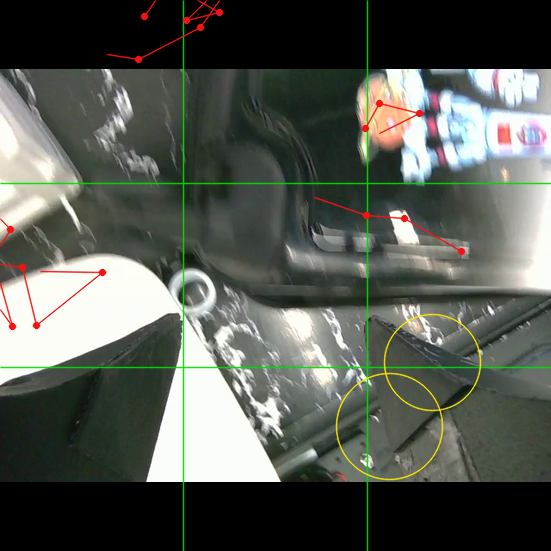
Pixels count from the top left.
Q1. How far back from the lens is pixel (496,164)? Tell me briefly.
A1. Pixel (496,164) lies at roughly 225 millimetres from the camera.

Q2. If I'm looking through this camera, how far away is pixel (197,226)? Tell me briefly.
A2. From the viewpoint of this photo, pixel (197,226) is 396 millimetres away.

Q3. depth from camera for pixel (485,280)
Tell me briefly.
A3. From the viewpoint of this photo, pixel (485,280) is 231 millimetres away.

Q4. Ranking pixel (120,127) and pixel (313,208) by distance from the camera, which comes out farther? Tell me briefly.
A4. Given pixel (120,127) and pixel (313,208), the farther one from the lens is pixel (120,127).

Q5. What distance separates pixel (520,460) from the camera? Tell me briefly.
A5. Pixel (520,460) sits 58 millimetres from the camera.

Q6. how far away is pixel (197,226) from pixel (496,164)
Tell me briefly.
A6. From pixel (496,164) to pixel (197,226) it is 297 millimetres.

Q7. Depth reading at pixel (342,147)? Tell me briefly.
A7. Pixel (342,147) has a depth from the camera of 200 millimetres.

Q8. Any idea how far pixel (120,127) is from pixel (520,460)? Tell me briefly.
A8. distance from pixel (120,127) to pixel (520,460) is roughly 429 millimetres

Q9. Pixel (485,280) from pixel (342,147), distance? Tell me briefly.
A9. Between pixel (485,280) and pixel (342,147), the distance is 136 millimetres.

